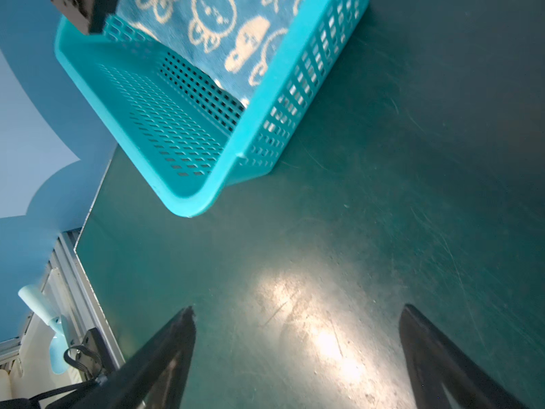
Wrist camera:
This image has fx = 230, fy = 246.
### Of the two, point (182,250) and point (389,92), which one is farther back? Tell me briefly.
Probably point (182,250).

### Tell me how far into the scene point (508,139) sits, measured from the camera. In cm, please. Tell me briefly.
It's roughly 14.7 centimetres from the lens.

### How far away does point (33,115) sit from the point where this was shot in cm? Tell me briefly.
Roughly 38.1 centimetres from the viewpoint.

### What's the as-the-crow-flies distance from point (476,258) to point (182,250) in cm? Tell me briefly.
Approximately 31.4 centimetres.

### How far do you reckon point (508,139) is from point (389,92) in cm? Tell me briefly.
The distance is about 9.1 centimetres.

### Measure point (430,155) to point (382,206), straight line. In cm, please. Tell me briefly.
Straight line: 5.3 centimetres.

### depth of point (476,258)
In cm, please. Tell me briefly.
The depth is 15.6 centimetres.

